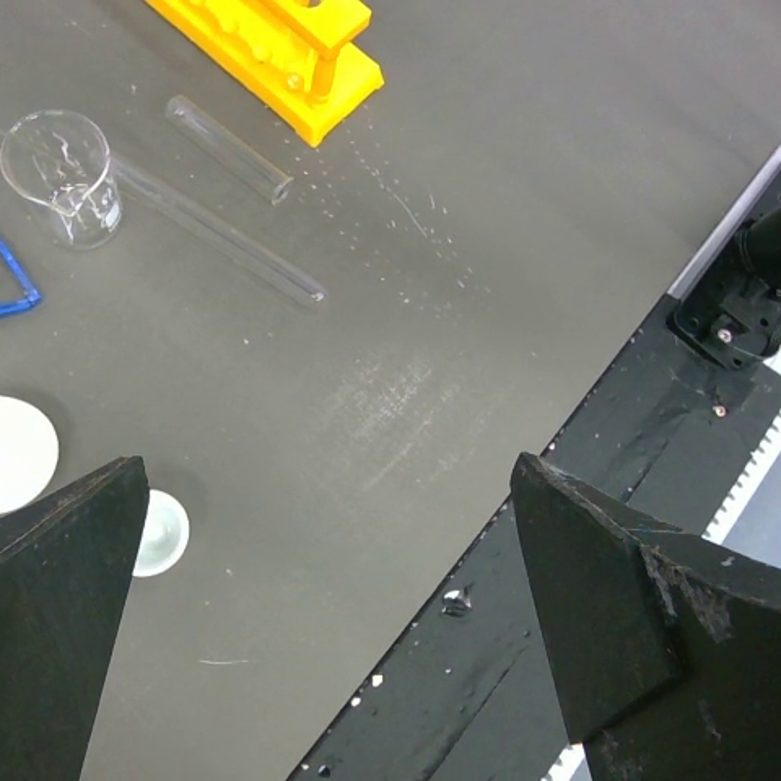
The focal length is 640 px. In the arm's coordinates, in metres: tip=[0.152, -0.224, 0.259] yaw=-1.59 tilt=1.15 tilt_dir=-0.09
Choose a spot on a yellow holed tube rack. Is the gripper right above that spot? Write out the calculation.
Yellow holed tube rack: at (311, 74)
Spot straight below the gripper: (273, 532)
Offset right in the picture ~ 0.016 m
Offset up in the picture ~ 0.293 m
Picture right, in the arm's axes = (cos(yaw), sin(yaw)) = (cos(-1.59), sin(-1.59)) = (-0.019, -1.000)
Picture up, in the arm's axes = (-sin(yaw), cos(yaw)) = (1.000, -0.019)
Move = offset right * picture right + offset up * picture up = 0.016 * (-0.019, -1.000) + 0.293 * (1.000, -0.019) = (0.293, -0.022) m
Target = tip + move = (0.152, -0.224) + (0.293, -0.022) = (0.445, -0.246) m
Distance to move = sqrt(0.293**2 + (-0.022)**2) = 0.294 m
Lined up (within 0.02 m)? 0.294 >= 0.02, so no
